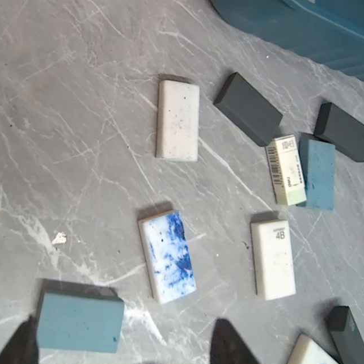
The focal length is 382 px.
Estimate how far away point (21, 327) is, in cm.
9.1
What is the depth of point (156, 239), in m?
0.215
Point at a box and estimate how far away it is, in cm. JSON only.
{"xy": [303, 27], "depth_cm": 22.1}
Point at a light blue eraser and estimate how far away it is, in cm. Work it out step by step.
Position in the image: (79, 324)
Edges: (39, 318), (121, 328)
Size in the image = √((121 - 39)² + (328 - 318)²) = 83 px
Actual size ≈ 4.4 cm
Distance from the camera = focal length × actual size / size in the image = 382 × 4.4 / 83 = 20.3 cm
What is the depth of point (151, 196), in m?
0.228
